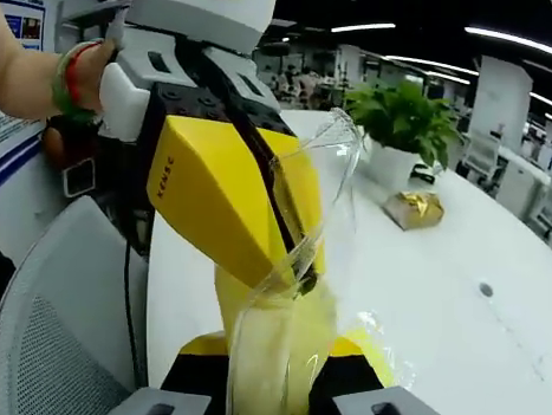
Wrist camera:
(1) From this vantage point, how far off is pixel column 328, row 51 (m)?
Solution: 4.868
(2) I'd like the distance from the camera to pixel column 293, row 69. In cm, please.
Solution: 512.7
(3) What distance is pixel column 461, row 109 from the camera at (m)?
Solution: 3.664
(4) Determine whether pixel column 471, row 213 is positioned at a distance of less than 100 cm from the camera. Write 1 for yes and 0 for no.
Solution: 1
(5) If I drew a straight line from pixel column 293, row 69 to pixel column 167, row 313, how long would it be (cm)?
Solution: 589.5
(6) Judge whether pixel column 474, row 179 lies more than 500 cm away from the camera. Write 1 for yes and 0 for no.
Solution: 0
